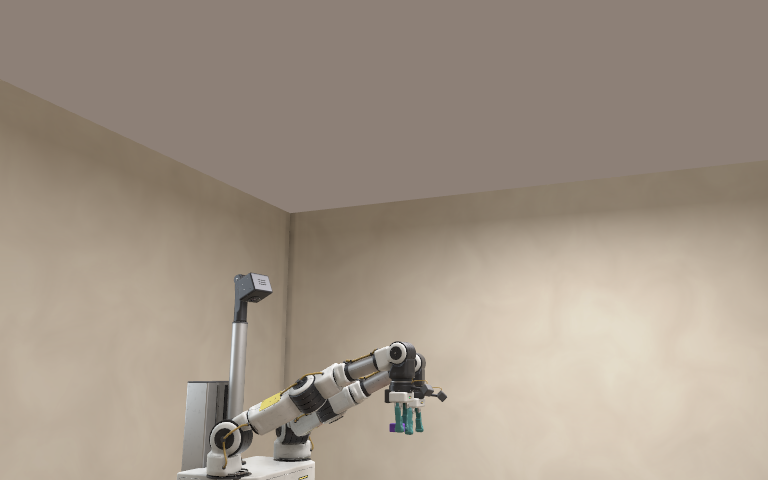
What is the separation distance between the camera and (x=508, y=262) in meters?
3.80

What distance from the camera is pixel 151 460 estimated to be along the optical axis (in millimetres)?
3047

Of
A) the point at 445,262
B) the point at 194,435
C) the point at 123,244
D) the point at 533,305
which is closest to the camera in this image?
the point at 194,435

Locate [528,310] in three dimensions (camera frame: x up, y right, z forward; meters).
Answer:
(-0.428, 0.877, 3.692)

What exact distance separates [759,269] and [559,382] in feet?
4.04

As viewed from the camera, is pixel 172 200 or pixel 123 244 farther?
pixel 172 200

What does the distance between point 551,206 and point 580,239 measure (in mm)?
272

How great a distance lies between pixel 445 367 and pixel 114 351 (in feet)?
6.32

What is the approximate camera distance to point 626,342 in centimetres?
344.7

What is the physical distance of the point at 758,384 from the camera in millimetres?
3166

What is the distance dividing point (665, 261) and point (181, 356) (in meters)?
2.75

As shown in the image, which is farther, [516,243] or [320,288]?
[320,288]

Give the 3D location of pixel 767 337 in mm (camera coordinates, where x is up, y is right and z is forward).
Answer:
(-512, 2013, 3193)

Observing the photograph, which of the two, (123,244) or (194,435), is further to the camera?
(123,244)

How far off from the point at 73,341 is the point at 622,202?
301.0cm

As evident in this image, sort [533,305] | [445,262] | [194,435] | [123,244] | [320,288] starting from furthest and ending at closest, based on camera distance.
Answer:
[320,288], [445,262], [533,305], [123,244], [194,435]

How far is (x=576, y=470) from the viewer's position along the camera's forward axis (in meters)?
3.41

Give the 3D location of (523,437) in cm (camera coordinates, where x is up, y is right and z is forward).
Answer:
(-115.5, 81.6, 355.6)

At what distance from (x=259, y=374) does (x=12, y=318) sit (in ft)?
5.82

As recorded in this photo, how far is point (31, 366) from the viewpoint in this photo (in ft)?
8.16

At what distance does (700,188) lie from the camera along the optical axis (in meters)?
3.46

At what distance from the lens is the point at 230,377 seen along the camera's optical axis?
6.653 feet

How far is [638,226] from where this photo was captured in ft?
11.64
